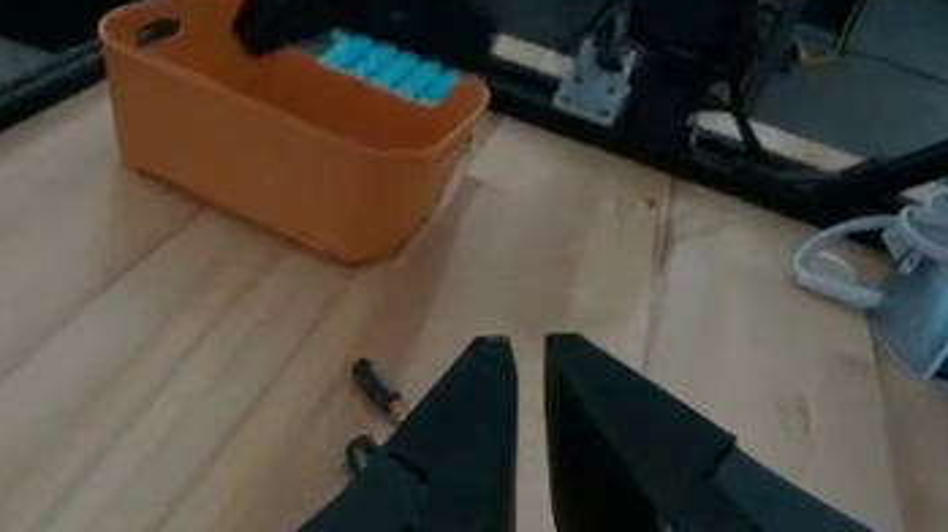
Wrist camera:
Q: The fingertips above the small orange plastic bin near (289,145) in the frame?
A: No.
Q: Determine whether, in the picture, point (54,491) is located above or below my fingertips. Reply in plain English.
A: In the picture, point (54,491) is below the fingertips.
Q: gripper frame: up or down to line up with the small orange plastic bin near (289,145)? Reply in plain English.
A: In the gripper's frame, pointing straight at the small orange plastic bin near (289,145) requires the gripper to move down.
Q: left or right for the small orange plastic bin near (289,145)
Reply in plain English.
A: To line up with the small orange plastic bin near (289,145), the gripper must shift left.
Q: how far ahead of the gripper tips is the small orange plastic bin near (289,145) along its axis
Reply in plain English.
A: Along the gripper's pointing direction, the small orange plastic bin near (289,145) lies ahead of the fingertips by 33.8cm.
